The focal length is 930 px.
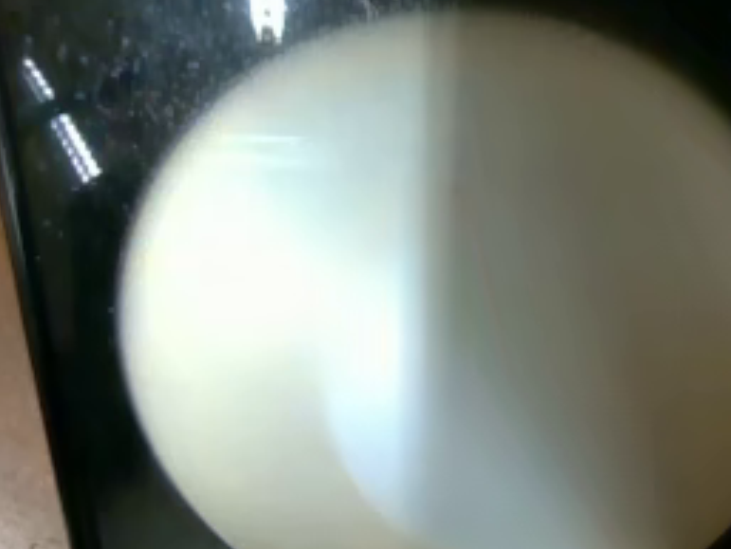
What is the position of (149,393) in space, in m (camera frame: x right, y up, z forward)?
(-0.018, -0.010, 0.081)

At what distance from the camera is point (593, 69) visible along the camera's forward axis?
0.231 ft

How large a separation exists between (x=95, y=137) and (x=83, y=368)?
0.065 feet

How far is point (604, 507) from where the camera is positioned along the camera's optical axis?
8.0 cm

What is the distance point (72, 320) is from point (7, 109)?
0.68 inches

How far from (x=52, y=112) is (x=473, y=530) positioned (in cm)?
5.0

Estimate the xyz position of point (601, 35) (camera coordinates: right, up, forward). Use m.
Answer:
(0.018, 0.018, 0.069)

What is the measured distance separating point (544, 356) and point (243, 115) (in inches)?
1.24

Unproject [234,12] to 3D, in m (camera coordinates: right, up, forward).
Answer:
(-0.009, 0.019, 0.071)

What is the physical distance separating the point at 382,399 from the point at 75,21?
3.8cm

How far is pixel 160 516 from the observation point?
0.283 ft

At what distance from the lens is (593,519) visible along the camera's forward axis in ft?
0.27

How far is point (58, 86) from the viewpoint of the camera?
7.4 centimetres

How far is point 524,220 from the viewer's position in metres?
0.07

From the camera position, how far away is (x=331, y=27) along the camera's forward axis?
0.233 ft

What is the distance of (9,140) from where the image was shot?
76mm

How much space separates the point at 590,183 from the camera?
73 millimetres
